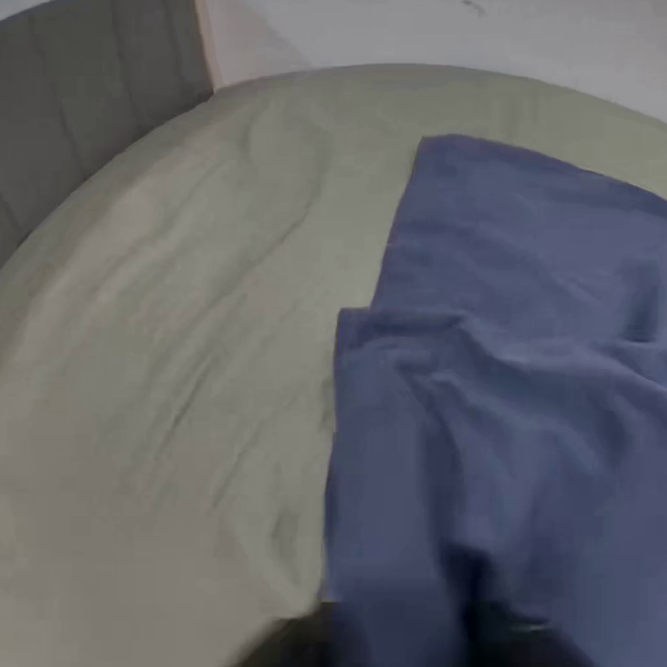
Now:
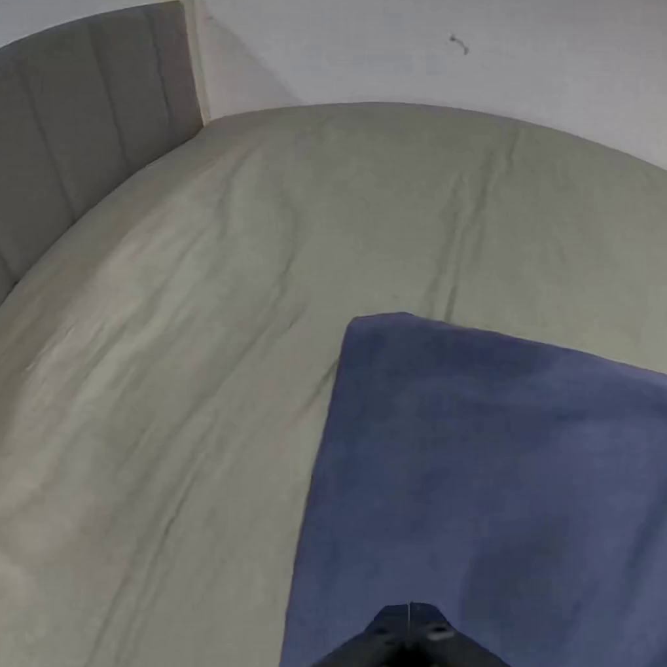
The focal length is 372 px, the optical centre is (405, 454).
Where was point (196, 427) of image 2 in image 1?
[219, 315]
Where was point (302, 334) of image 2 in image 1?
[338, 226]
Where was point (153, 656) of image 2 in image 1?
[150, 578]
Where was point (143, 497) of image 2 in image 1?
[152, 391]
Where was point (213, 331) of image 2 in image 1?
[239, 232]
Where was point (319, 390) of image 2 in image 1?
[361, 271]
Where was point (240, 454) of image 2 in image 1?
[270, 335]
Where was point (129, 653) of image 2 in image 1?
[120, 577]
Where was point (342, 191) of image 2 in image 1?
[368, 121]
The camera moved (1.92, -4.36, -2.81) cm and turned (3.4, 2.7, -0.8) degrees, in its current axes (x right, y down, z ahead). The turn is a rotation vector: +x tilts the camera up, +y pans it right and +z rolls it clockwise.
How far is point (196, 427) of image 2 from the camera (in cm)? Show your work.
Same point in image 1: (219, 315)
Lens distortion: too large to triangulate
Depth by eye ~ 18.3 cm
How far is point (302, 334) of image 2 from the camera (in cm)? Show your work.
Same point in image 1: (338, 226)
Lens distortion: too large to triangulate
Depth by eye ~ 21.6 cm
